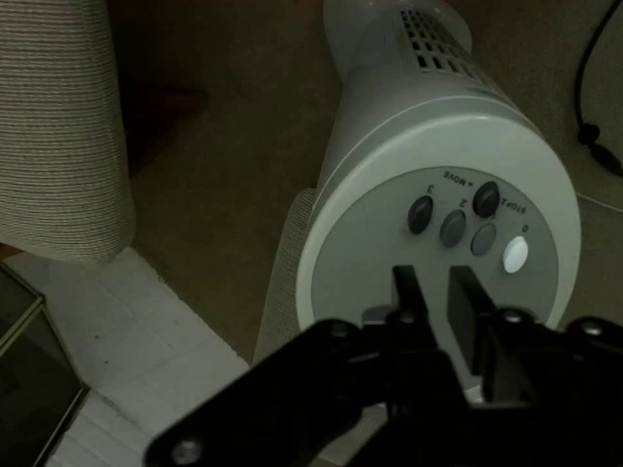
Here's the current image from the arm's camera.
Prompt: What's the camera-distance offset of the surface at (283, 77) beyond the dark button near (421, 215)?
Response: 71.0 centimetres

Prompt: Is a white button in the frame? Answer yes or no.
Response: yes

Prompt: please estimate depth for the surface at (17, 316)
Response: 124.6 centimetres

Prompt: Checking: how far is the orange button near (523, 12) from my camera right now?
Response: I can't find the orange button in this picture.

